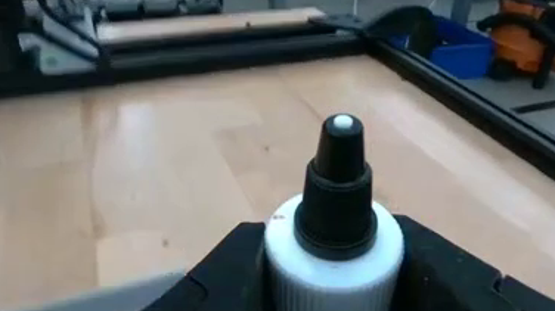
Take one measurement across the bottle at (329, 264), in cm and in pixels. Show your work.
True size ≈ 2.3 cm
Edges: (268, 263), (399, 267)
Size in the image = sqrt((399 - 268)^2 + (267 - 263)^2) = 131 px
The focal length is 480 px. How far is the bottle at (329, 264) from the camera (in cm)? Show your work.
Depth = focal length * true size / size in the image = 480 * 2.3 / 131 = 8.4 cm
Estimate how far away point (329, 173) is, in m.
0.080
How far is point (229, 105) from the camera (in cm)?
41.1
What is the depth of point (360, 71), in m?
0.483
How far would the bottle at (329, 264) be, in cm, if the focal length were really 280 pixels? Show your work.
Depth = focal length * true size / size in the image = 280 * 2.3 / 131 = 4.9 cm
